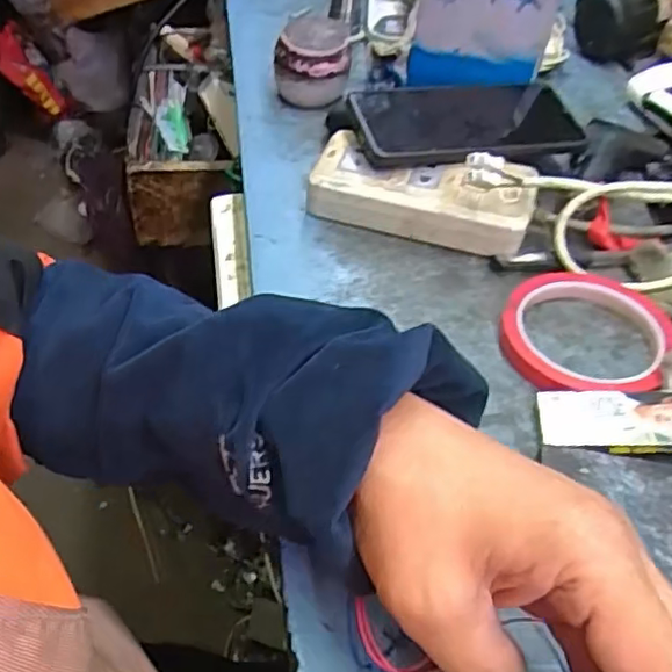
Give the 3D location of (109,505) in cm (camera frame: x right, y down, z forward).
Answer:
(-41.2, 30.8, 122.3)

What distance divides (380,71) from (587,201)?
0.757 ft

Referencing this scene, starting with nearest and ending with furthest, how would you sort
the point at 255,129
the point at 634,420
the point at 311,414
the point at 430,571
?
the point at 430,571 → the point at 311,414 → the point at 634,420 → the point at 255,129

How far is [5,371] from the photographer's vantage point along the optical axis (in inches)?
11.73

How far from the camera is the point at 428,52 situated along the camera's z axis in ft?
1.998

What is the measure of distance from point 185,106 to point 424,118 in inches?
12.15

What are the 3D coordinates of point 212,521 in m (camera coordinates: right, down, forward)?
(-0.213, 0.320, 1.179)

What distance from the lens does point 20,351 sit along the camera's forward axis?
30.4 cm

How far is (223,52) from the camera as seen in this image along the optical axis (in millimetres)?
857

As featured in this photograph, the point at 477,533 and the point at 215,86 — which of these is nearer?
the point at 477,533

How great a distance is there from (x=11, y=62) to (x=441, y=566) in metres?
2.071

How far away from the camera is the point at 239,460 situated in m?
0.271

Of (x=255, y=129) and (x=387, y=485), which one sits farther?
(x=255, y=129)

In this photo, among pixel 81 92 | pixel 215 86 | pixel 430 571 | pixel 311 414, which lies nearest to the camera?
pixel 430 571

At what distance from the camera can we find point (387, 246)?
512 millimetres

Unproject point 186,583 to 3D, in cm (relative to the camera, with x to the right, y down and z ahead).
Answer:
(-26.0, 42.9, 117.3)

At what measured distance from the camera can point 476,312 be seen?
47.2 centimetres

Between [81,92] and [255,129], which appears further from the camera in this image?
[81,92]

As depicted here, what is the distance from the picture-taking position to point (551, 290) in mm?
481

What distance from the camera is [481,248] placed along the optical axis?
504 mm

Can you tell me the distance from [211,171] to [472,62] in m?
0.260

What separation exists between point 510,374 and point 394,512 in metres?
0.216
